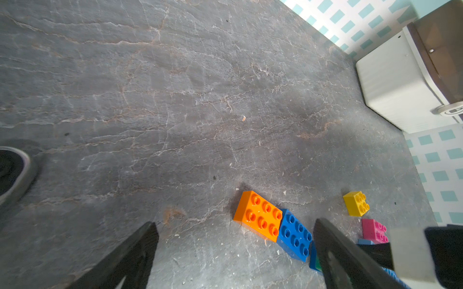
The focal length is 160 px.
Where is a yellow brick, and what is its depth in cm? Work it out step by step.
Location: (357, 206)
Edges: (346, 207), (365, 200)
Apparent span = √((365 − 346)² + (207 − 200)²) = 20 px
Physical span ≈ 3.5 cm
Depth = focal length × physical span / apparent span = 160 × 3.5 / 20 = 28.0 cm
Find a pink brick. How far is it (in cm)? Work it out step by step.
Location: (373, 228)
Edges: (362, 231), (386, 229)
Apparent span = √((386 − 362)² + (231 − 229)²) = 24 px
Physical span ≈ 4.0 cm
Depth = focal length × physical span / apparent span = 160 × 4.0 / 24 = 26.7 cm
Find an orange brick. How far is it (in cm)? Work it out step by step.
Location: (258, 215)
Edges: (239, 203), (279, 227)
Apparent span = √((279 − 239)² + (227 − 203)²) = 47 px
Physical span ≈ 5.2 cm
Depth = focal length × physical span / apparent span = 160 × 5.2 / 47 = 17.7 cm
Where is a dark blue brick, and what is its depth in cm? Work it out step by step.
Location: (295, 237)
Edges: (281, 247), (304, 226)
Apparent span = √((304 − 281)² + (247 − 226)²) = 31 px
Physical span ≈ 3.6 cm
Depth = focal length × physical span / apparent span = 160 × 3.6 / 31 = 18.6 cm
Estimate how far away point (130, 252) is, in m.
0.08
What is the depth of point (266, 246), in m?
0.19
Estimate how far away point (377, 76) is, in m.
0.46
